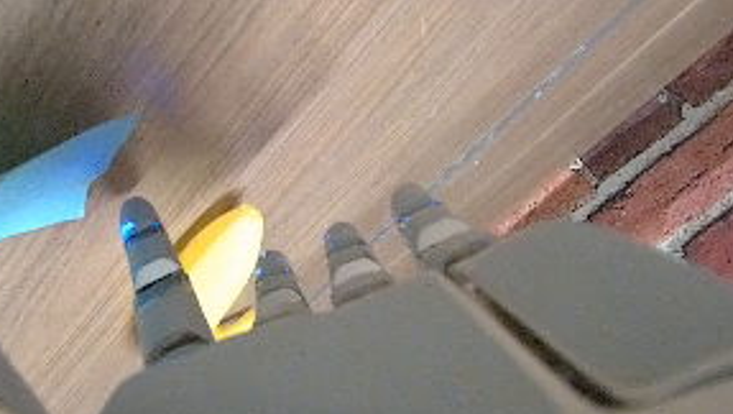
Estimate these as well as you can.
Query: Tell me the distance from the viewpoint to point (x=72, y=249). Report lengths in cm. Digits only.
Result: 21.1
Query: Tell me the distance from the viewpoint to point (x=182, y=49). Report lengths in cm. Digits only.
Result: 17.3
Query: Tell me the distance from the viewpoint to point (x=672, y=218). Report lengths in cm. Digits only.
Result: 61.1
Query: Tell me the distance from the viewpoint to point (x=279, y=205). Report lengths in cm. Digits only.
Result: 30.9
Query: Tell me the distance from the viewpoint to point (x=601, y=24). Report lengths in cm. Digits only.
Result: 40.8
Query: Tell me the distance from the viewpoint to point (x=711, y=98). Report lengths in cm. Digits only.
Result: 61.7
